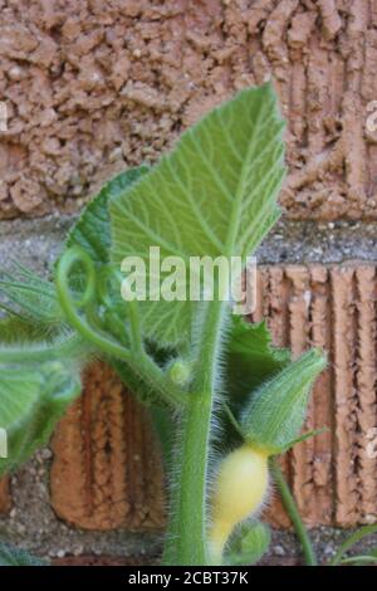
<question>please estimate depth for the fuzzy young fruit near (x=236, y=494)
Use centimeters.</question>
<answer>~31.9 centimeters</answer>
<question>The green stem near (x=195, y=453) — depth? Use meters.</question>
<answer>~0.298 meters</answer>
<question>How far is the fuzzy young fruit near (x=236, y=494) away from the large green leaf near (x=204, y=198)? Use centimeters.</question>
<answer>~7.3 centimeters</answer>
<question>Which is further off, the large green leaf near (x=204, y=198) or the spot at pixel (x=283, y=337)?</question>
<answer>the spot at pixel (x=283, y=337)</answer>
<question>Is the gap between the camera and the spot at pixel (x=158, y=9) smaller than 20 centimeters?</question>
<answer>no</answer>
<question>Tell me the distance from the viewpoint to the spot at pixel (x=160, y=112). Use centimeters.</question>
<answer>~35.6 centimeters</answer>
